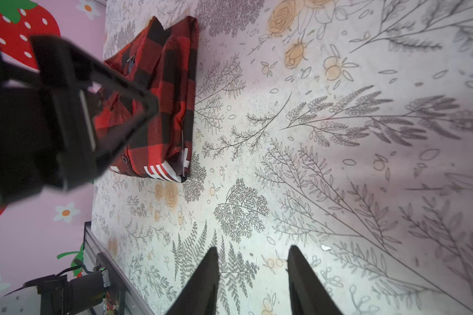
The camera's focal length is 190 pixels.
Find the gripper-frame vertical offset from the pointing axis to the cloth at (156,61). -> Up: 76 mm.
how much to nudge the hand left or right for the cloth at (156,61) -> Left: 136 mm.
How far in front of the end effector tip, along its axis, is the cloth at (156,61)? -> 232 mm.
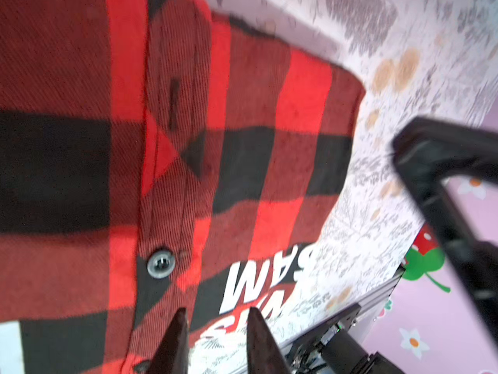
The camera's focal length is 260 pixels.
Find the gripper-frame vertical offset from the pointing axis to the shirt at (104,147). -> Up: 52 mm.
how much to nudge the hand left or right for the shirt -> Left: 41 mm.
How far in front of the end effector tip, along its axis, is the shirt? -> 24 mm.
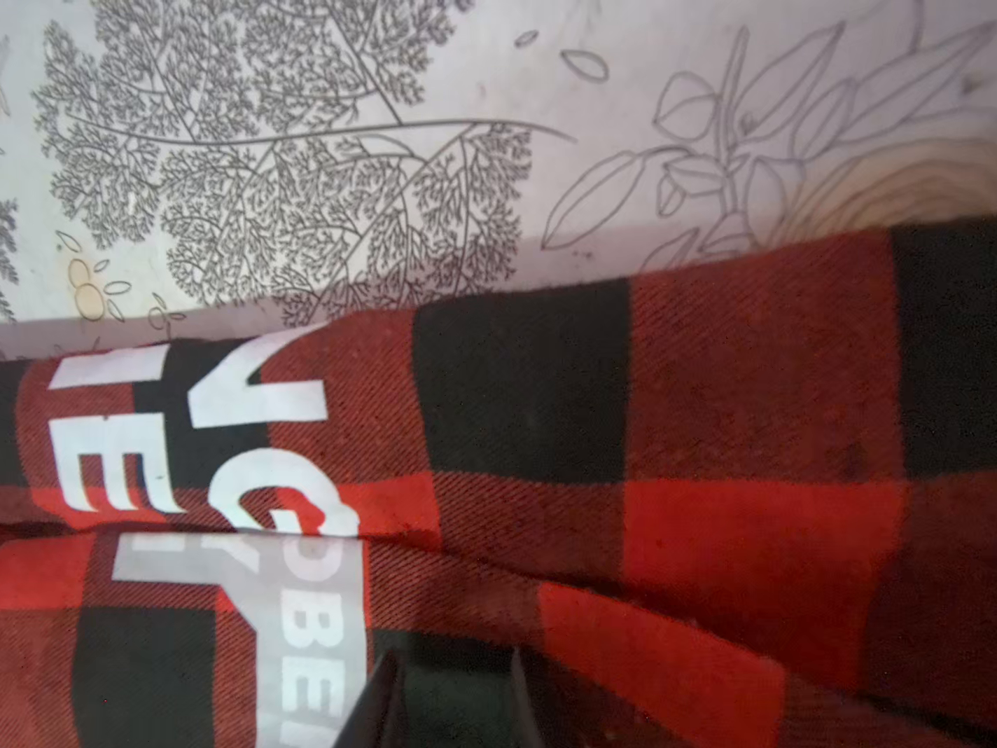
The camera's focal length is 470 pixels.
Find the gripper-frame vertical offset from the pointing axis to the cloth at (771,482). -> Up: 48 mm.
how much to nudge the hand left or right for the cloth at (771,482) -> Right: 46 mm.
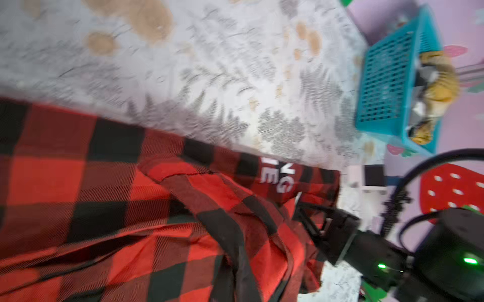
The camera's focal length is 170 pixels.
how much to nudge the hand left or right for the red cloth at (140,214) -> Left: 97 mm.
